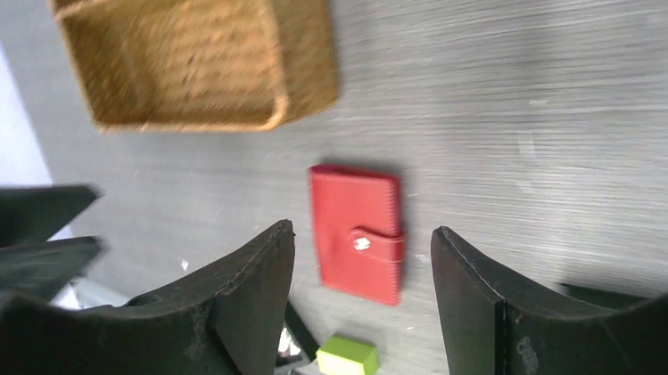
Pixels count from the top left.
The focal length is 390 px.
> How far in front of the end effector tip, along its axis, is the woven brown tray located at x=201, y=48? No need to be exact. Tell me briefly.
231 mm from the fingertips.
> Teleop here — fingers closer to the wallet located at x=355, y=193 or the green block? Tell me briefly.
closer: the wallet
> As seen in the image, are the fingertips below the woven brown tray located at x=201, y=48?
Yes.
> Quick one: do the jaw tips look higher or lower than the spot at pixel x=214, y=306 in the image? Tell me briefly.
The jaw tips are higher in the image.
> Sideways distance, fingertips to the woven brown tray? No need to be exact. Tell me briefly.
For the woven brown tray: 148 mm left.
